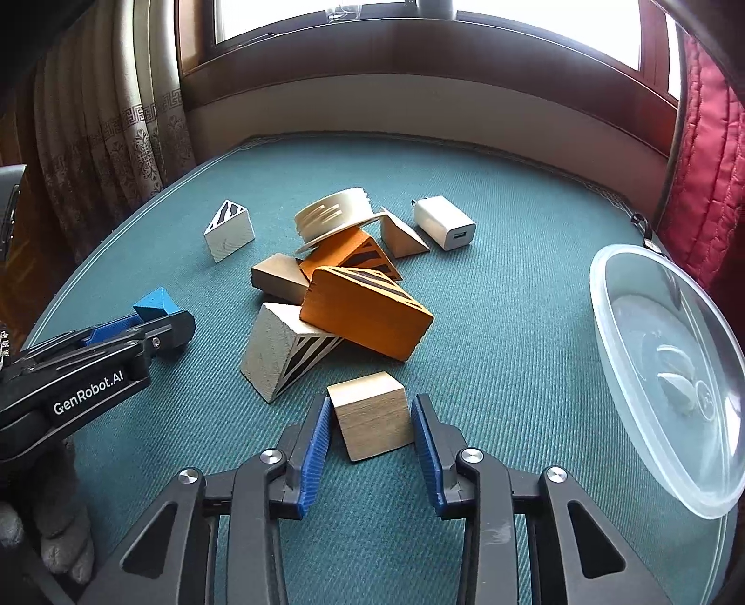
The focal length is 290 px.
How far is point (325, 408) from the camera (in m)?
0.11
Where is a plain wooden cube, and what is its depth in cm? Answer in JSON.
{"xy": [371, 414], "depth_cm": 11.2}
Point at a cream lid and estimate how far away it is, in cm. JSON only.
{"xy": [335, 217], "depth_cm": 15.7}
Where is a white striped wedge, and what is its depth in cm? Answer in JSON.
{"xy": [287, 356], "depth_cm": 12.4}
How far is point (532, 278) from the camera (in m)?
0.18
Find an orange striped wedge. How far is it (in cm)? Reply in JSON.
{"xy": [368, 312], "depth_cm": 13.2}
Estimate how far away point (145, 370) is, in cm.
8.3
